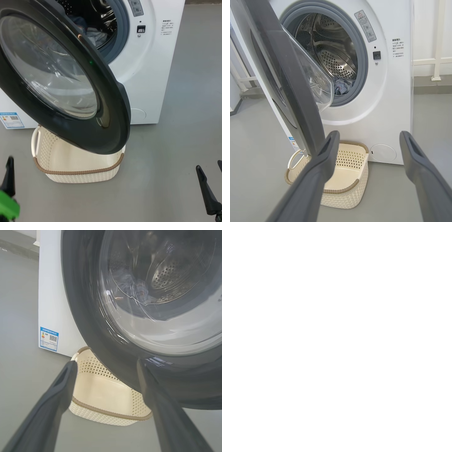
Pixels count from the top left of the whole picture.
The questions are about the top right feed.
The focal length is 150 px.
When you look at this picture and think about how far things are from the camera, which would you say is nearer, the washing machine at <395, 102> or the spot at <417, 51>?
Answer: washing machine at <395, 102>
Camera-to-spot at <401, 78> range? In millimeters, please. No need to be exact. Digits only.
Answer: 402
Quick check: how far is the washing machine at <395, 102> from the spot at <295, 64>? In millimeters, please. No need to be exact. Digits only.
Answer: 322
